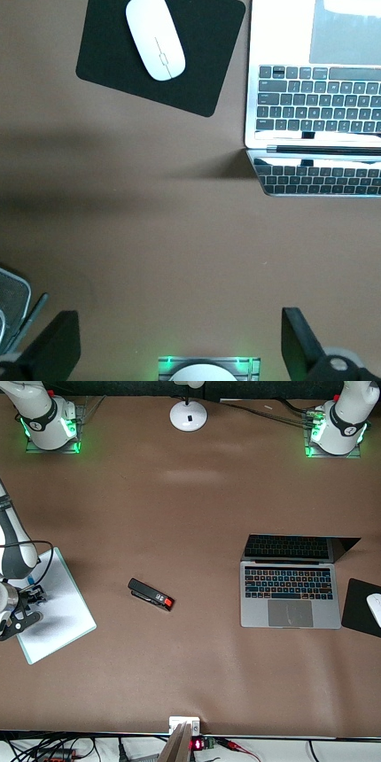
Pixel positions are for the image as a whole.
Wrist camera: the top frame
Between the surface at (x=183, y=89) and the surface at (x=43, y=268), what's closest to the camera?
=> The surface at (x=183, y=89)
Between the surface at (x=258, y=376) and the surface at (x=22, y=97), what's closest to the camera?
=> The surface at (x=22, y=97)
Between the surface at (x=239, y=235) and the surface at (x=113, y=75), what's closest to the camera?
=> The surface at (x=113, y=75)
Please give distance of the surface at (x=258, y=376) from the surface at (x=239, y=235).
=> ~31.3 cm
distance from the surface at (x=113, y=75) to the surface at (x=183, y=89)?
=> ~10.2 cm
